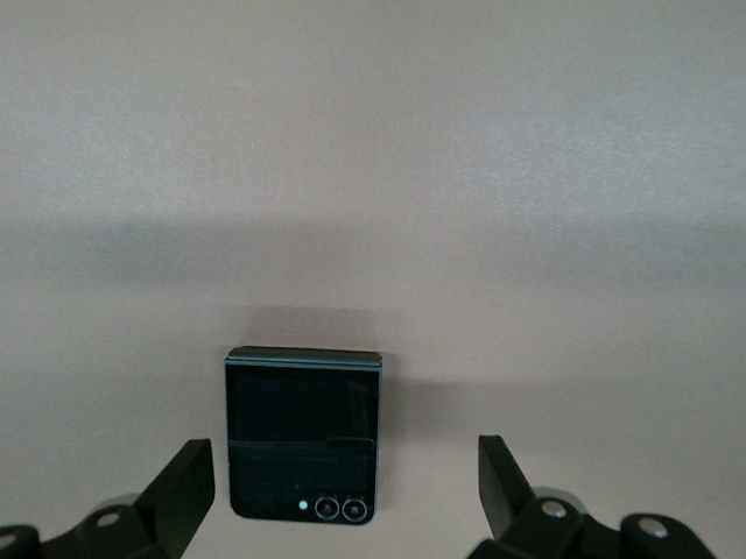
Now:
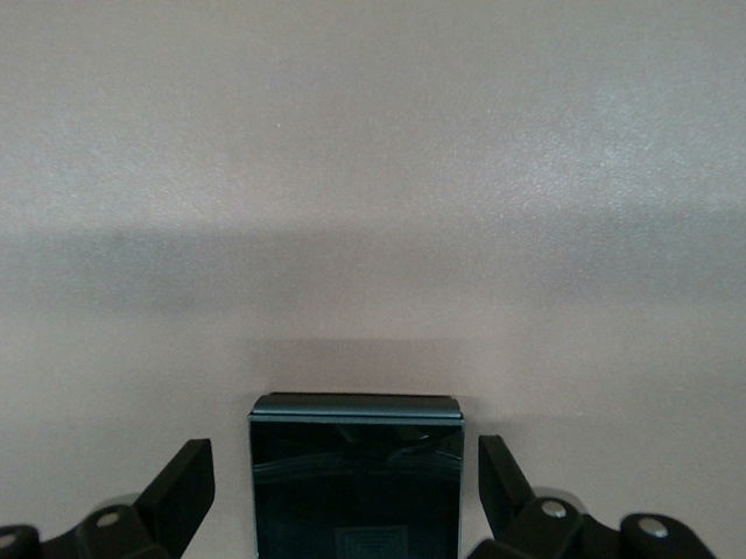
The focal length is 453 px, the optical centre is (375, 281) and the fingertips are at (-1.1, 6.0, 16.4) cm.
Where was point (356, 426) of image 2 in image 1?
[303, 369]
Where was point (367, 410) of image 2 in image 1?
[312, 359]
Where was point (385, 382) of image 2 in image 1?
[327, 340]
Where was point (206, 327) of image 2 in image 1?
[194, 295]
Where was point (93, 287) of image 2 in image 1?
[108, 262]
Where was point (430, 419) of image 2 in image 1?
[357, 366]
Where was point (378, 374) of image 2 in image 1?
[322, 334]
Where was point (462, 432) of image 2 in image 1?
[379, 376]
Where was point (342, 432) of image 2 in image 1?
[292, 373]
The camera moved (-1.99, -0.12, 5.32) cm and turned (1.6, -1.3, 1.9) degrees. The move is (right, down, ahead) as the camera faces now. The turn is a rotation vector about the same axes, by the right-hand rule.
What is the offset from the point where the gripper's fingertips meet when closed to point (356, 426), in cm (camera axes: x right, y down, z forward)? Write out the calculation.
Same point in image 1: (303, 369)
Lens distortion: small
With the camera's turn undone = (303, 369) rotated by (-1.6, 1.3, -1.9) degrees = (316, 384)
Disparity in y = 384 - 426 = -42 px
Pixels from centre = 384 - 281 = 103 px
Depth = (focal length × move down - pixels from centre × move ahead) / disparity = (453 × (-0.12) - 103 × 5.32) / (-42) = (-54.36 - 547.96) / (-42) = -602.32 / (-42) = 14.3 cm
Right of the camera = (x - centre x) × depth / focal length = (356 - 375) × 14.3 / 453 = -0.6 cm
Down from the camera = (y - centre y) × depth / focal length = (426 - 281) × 14.3 / 453 = 4.6 cm
From the fingertips = (right, down, depth) - fingertips = (-0.6, 4.6, 14.3) - (-1.1, 6.0, 16.4) = (0.5, -1.4, -2.1) cm
If I closed now, would that point be between the fingertips? maybe
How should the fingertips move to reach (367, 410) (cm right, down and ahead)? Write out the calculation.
Same point in image 1: (312, 359)
Lens distortion: small
With the camera's turn undone = (312, 359) rotated by (-1.6, 1.3, -1.9) degrees = (325, 374)
Disparity in x = 325 - 367 = -42 px
Pixels from centre = 325 - 375 = -50 px
Depth = (focal length × move right - pixels from centre × move ahead) / disparity = (453 × (-1.99) - (-50) × 5.32) / (-42) = (-901.47 - (-266)) / (-42) = -635.47 / (-42) = 15.1 cm
Right of the camera = (x - centre x) × depth / focal length = (367 - 375) × 15.1 / 453 = -0.3 cm
Down from the camera = (y - centre y) × depth / focal length = (410 - 281) × 15.1 / 453 = 4.3 cm
From the fingertips = (right, down, depth) - fingertips = (-0.3, 4.3, 15.1) - (-1.1, 6.0, 16.4) = (0.8, -1.7, -1.3) cm
If I closed now, would that point be between the fingertips? maybe
